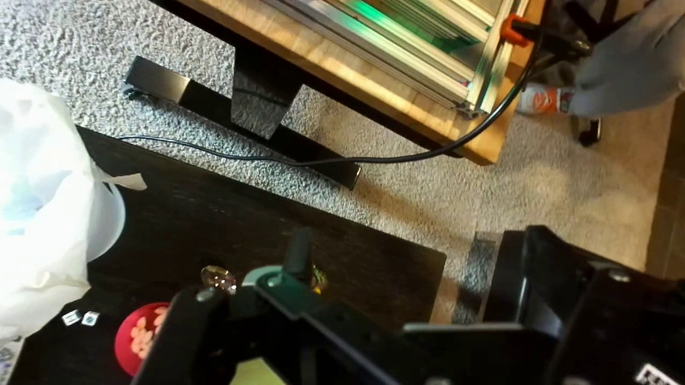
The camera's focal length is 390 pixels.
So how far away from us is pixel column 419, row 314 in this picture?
Approximately 79.6 centimetres.
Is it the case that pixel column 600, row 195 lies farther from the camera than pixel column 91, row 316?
Yes.
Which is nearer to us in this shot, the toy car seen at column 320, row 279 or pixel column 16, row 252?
Pixel column 16, row 252.
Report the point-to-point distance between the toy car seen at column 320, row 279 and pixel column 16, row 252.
Approximately 46.4 centimetres.
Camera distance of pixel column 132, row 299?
Approximately 64.7 centimetres.
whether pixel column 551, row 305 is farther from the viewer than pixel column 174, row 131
No.
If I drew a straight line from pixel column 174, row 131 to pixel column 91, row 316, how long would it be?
Approximately 58.9 centimetres.
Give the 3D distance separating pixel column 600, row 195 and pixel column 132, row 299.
Approximately 152.1 centimetres.
